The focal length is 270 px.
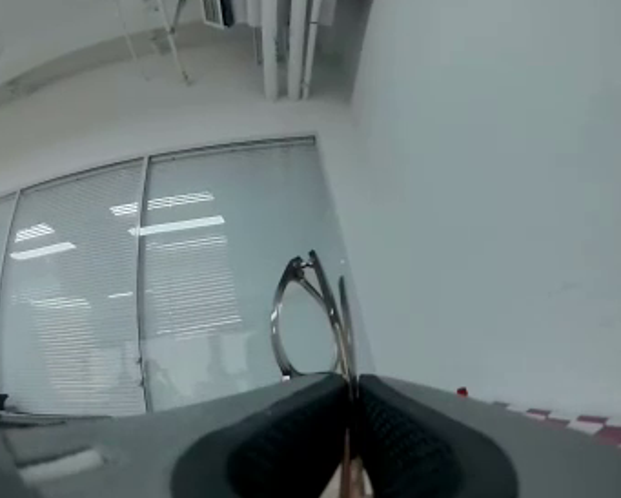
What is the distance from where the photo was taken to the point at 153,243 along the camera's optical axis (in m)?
1.431

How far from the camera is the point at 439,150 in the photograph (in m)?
0.872

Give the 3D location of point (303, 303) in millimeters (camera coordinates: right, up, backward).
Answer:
(-38, -267, -1337)

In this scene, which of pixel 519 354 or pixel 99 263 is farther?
pixel 99 263

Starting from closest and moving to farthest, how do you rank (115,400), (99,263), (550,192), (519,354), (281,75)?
(550,192) < (519,354) < (115,400) < (99,263) < (281,75)

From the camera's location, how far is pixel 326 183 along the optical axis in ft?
5.218

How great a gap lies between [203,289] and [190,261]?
0.166m

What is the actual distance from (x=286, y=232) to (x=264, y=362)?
2.167 ft

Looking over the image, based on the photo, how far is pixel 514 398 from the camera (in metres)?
0.624

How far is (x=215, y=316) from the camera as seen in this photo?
4.298ft

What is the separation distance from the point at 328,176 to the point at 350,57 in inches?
36.21

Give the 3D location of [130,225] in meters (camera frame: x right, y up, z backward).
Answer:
(-1.020, 0.126, -1.445)

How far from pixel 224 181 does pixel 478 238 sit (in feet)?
4.480

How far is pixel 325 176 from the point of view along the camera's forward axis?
1605 mm

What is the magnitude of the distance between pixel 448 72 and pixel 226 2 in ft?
4.467

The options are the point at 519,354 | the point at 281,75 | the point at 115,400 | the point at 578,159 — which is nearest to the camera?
the point at 578,159

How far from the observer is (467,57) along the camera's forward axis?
0.631 metres

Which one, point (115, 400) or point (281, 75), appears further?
point (281, 75)

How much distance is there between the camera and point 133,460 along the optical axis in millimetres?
49

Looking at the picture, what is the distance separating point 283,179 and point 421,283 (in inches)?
38.34

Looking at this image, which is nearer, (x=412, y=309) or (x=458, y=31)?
(x=458, y=31)

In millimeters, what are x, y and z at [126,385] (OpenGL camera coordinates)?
(-902, -652, -1161)

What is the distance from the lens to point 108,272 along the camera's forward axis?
1345 millimetres
